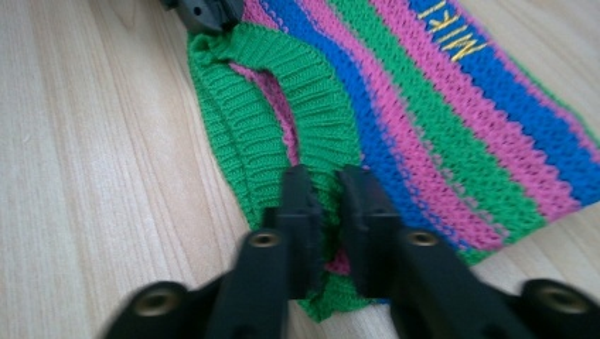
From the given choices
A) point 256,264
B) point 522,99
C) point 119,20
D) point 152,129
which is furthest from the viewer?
point 119,20

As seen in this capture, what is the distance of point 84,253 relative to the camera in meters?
0.110

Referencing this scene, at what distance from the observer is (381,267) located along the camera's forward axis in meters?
0.072

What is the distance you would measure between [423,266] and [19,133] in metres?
0.162

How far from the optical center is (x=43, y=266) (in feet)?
0.352

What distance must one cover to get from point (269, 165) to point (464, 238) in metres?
0.066

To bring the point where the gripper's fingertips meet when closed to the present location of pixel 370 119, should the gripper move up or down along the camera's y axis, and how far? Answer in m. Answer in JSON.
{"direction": "up", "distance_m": 0.025}

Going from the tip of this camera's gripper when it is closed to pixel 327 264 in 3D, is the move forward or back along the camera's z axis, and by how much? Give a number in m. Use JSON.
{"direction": "back", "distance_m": 0.022}

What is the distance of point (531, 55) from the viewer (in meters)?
0.173

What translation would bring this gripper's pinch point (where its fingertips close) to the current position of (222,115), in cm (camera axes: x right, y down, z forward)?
(-3.8, -2.7, 0.5)

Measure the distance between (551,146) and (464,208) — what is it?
0.036m

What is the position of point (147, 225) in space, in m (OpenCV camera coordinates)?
(-0.058, 0.021, 0.116)

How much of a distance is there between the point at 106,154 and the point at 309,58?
92mm

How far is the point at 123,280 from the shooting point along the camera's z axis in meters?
0.107

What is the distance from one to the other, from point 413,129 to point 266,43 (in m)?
0.068

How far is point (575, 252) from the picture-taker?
0.124 metres

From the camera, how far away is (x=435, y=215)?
9.7 centimetres

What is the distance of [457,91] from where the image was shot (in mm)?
119

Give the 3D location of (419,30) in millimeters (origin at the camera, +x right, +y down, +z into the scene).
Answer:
(52, -60, 132)

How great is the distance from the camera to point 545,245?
0.124m

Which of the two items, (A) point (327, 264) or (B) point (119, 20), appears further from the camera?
(B) point (119, 20)

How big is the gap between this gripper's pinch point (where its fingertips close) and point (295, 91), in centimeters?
3.7

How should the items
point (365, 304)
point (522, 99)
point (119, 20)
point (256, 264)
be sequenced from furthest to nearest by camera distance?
point (119, 20)
point (522, 99)
point (365, 304)
point (256, 264)

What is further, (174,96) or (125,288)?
(174,96)

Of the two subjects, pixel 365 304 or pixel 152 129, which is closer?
pixel 365 304

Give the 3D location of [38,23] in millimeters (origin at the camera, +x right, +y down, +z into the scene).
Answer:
(-133, -75, 156)
